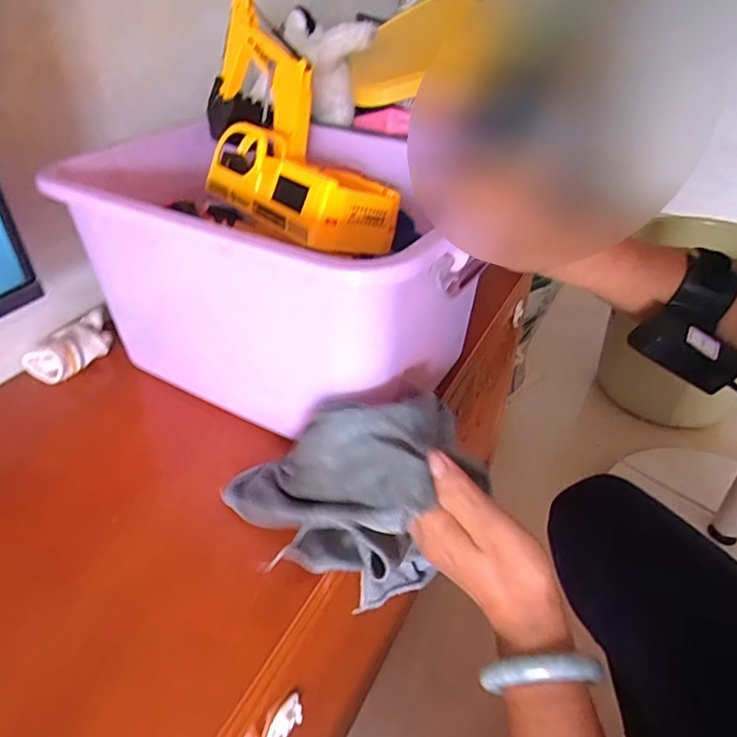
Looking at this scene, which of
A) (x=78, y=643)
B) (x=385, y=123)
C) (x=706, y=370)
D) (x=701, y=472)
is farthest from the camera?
(x=701, y=472)

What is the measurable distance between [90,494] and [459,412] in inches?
15.29

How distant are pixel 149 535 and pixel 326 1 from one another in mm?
885

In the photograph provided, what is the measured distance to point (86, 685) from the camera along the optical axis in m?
0.302

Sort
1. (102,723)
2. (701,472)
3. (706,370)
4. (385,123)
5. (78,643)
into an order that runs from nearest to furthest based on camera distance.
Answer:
1. (102,723)
2. (78,643)
3. (706,370)
4. (385,123)
5. (701,472)

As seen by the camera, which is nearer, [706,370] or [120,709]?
[120,709]

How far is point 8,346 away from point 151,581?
0.978 ft

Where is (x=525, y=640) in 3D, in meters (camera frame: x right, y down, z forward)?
(0.090, 0.156, 0.312)

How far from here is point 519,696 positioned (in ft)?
0.982

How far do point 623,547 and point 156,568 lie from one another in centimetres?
45.4

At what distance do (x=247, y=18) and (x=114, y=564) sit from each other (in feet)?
1.585

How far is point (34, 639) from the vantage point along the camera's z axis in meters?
0.320

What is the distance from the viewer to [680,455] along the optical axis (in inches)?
38.31

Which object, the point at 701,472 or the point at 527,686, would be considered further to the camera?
the point at 701,472

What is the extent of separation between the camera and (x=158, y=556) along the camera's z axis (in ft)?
1.192

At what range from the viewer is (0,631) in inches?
12.70

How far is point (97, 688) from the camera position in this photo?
302 millimetres

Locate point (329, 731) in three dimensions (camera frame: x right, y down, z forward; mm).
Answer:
(-39, 366, 550)

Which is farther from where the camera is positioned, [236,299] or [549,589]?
[236,299]

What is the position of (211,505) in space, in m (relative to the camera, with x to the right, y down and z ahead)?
(-0.114, 0.100, 0.396)

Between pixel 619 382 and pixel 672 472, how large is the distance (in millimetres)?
320

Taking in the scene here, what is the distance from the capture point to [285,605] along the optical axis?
1.118 feet

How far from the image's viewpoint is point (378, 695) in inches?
30.32
